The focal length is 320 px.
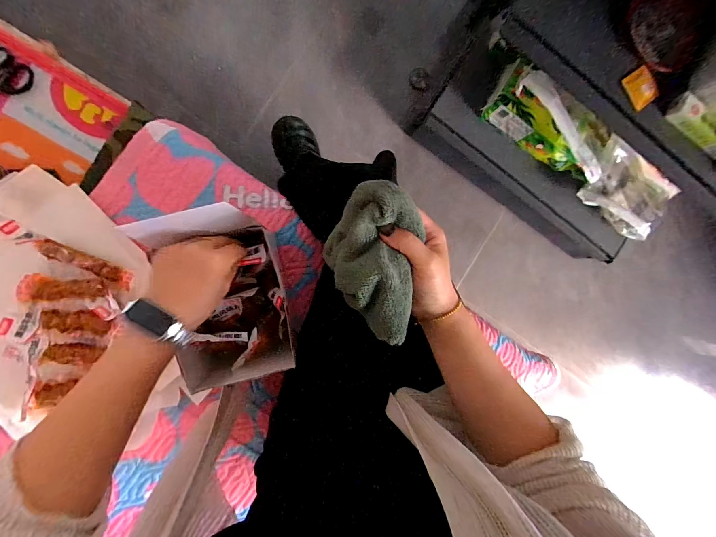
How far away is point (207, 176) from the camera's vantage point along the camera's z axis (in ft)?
1.60

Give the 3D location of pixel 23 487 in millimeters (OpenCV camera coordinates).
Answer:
(-230, 151, 217)

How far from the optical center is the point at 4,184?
430mm

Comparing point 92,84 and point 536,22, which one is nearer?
point 92,84

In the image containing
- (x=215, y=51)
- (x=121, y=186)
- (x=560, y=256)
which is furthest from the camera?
(x=560, y=256)

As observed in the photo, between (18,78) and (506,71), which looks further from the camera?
(506,71)

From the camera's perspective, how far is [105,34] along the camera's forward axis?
0.86 m

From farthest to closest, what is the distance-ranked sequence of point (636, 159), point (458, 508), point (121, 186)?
point (636, 159) → point (121, 186) → point (458, 508)

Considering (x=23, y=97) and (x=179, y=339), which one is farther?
(x=23, y=97)

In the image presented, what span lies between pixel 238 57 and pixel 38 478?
0.99 m

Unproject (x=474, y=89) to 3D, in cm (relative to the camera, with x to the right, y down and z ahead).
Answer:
(28.8, -44.1, 78.0)

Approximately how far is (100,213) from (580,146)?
0.89 meters

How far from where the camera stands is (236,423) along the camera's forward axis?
1.717 feet

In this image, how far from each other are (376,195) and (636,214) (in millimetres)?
885

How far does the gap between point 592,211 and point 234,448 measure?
977 millimetres

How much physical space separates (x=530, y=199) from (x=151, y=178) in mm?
908

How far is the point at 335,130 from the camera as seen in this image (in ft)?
2.98

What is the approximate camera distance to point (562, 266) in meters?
1.01

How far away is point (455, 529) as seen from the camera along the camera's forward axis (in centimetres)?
18.6

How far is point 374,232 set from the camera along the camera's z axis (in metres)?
0.29

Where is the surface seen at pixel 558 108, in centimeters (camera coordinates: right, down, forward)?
(41.1, -33.0, 65.0)

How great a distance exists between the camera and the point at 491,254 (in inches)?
41.36

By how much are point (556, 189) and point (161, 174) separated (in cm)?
91.8
